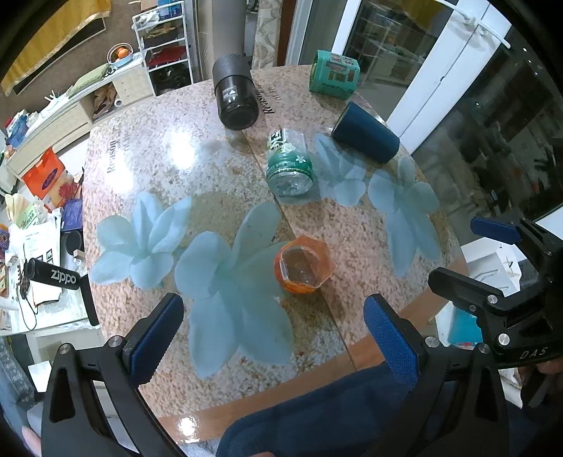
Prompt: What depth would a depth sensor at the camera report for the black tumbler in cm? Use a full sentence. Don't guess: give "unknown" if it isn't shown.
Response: In camera coordinates, the black tumbler has a depth of 28.8 cm.

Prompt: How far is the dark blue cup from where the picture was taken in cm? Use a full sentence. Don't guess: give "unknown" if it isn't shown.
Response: The camera is separated from the dark blue cup by 31.8 cm.

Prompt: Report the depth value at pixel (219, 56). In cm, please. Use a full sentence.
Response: Along the camera's viewing axis, pixel (219, 56) is 110.9 cm out.

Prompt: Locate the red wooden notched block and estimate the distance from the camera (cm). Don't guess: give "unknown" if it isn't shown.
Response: unknown

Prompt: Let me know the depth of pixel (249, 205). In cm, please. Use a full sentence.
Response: The depth of pixel (249, 205) is 30.3 cm.

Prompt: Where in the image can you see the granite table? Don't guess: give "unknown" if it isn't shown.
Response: (147, 148)

